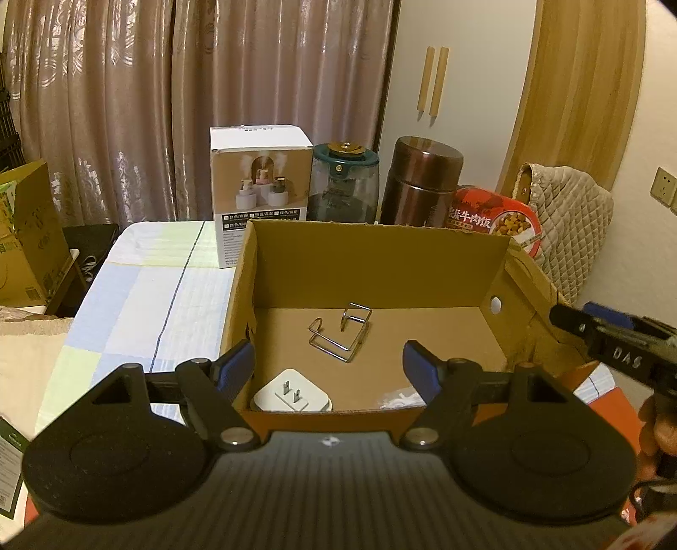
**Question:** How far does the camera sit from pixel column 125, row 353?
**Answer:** ~30.9cm

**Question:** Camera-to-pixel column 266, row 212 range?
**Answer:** ~42.2cm

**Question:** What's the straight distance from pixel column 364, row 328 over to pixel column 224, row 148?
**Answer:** ~28.1cm

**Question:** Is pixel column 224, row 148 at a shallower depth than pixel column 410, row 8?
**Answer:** yes

